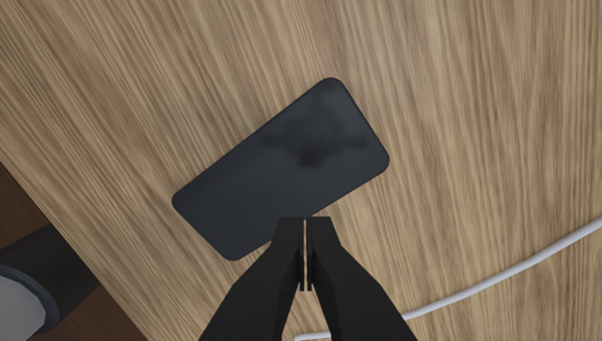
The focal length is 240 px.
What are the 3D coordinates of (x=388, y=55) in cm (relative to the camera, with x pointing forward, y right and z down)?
(14.5, 5.4, -7.1)

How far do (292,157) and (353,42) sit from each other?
0.081m

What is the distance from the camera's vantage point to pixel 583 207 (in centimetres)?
17.3

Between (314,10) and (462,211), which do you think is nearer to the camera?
(314,10)

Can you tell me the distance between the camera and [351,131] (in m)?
0.154

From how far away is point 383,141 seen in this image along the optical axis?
16.4cm

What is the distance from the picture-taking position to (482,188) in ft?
0.564

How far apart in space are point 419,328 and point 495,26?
25.0 cm

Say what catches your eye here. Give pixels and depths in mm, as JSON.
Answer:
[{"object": "phone", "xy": [284, 171], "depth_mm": 167}]

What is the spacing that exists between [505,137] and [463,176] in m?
0.035

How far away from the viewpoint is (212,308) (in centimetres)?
23.0

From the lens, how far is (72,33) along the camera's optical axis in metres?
0.150

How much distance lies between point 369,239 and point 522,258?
0.125 m

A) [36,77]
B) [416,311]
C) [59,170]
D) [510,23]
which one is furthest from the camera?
[416,311]

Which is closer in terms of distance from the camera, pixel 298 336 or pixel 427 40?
pixel 427 40

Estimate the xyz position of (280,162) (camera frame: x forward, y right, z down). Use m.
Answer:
(0.165, -0.015, -0.006)

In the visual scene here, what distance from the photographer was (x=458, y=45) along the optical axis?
14.1 cm

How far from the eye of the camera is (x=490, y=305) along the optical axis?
21.0cm
